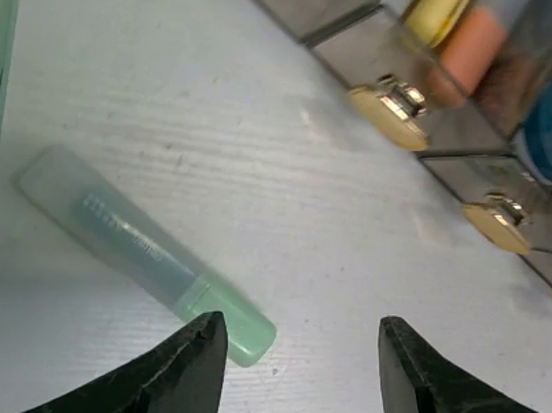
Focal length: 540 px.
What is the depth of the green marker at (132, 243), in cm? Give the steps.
Physical span: about 11.8 cm
Opposite edges: (32, 160), (264, 353)
Span in pixels = sqrt((264 - 32)^2 + (353 - 160)^2) = 302 px
Depth = focal length * physical span / span in pixels = 540 * 11.8 / 302 = 21.1 cm
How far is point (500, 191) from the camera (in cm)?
24.9
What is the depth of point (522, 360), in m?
0.33
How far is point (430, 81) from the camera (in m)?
0.20
